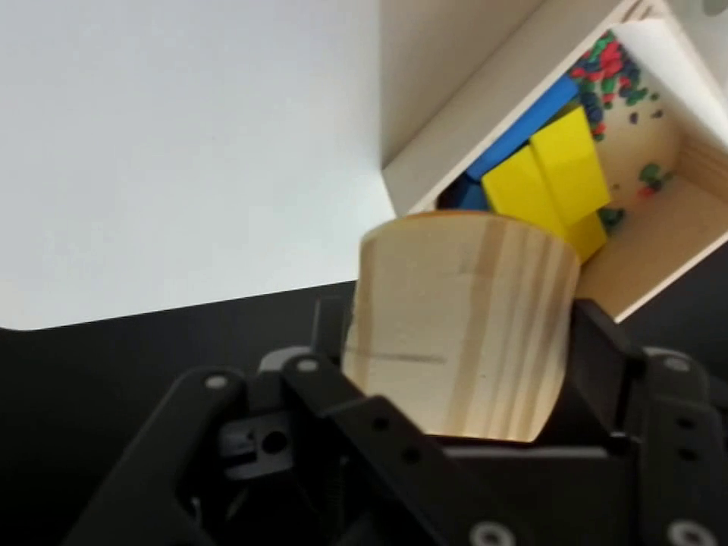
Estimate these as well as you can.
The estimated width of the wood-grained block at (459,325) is 6.3 centimeters.
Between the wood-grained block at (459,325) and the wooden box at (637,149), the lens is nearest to the wood-grained block.
